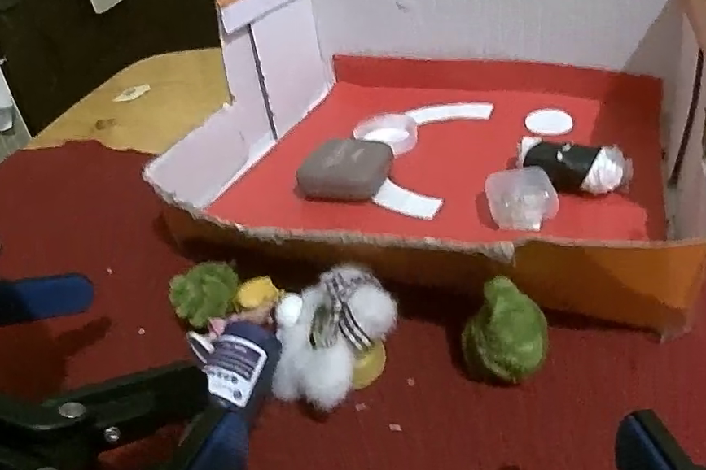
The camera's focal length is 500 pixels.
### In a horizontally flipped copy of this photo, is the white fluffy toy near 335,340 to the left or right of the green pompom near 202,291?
left

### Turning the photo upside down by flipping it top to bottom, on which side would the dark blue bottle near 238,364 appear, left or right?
left

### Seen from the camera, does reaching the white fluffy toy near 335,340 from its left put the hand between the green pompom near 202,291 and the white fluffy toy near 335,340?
yes

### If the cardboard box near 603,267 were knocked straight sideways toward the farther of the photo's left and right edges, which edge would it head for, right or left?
left

